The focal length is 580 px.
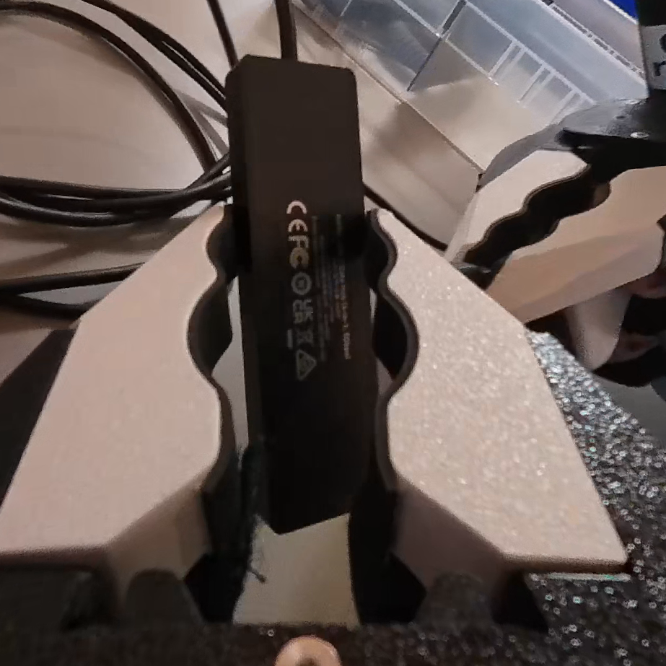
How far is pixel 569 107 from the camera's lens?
1.130 ft

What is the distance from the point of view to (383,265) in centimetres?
11.6

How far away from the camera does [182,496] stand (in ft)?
0.230

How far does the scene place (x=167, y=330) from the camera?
0.092 meters

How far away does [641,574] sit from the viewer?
66mm

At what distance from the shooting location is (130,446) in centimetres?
7.5

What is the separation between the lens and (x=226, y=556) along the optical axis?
161 millimetres

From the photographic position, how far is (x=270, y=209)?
13.0cm

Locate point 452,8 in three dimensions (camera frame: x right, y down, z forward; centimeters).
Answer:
(7.5, -20.8, 35.4)

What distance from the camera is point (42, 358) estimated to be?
0.283 feet
